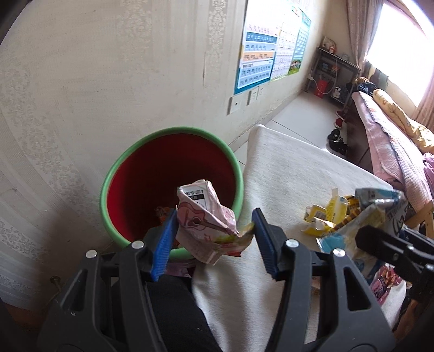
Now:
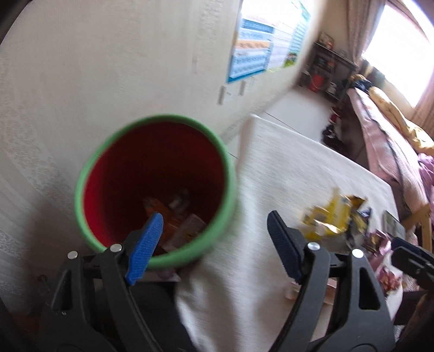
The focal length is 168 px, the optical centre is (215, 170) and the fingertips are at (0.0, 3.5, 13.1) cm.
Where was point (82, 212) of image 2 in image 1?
[106, 213]
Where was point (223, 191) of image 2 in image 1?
[233, 193]
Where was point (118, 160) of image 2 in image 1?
[137, 168]
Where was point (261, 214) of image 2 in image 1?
[267, 213]
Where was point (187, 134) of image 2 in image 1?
[200, 145]
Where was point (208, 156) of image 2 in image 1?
[220, 163]
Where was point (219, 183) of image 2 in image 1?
[229, 186]
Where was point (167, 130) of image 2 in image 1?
[181, 141]
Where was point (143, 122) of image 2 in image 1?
[159, 134]
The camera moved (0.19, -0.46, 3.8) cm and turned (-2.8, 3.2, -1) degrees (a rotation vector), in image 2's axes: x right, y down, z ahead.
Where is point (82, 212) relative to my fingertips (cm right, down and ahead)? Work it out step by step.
Same point in image 1: (106, 213)
Lens distortion: too large to triangulate
Depth ≈ 17.2 cm
Right of the camera ≈ -18.7 cm
Down from the camera ≈ 5.9 cm
Offset = (right, down, depth) - fingertips = (-18.7, 5.9, 17.2) - (0.0, 3.5, 13.1) = (-18.7, 2.4, 4.1) cm
Between the fingers? no
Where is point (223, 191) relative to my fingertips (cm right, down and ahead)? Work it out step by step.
Same point in image 1: (233, 193)
Lens distortion: small
Without the rotation = (233, 193) rotated by (2.8, -3.2, 1) degrees = (223, 185)
Parallax in y = 185 - 191 = -6 px, too small to triangulate
Depth ≈ 21.2 cm
Right of the camera = (x - centre x) · depth / focal length = (223 - 215) · 21.2 / 168 = 1.0 cm
Down from the camera = (y - centre y) · depth / focal length = (191 - 170) · 21.2 / 168 = 2.6 cm
Offset = (right, down, depth) - fingertips = (1.0, 2.6, 21.2) - (0.0, 3.5, 13.1) = (1.0, -0.9, 8.1) cm
Between the fingers? no
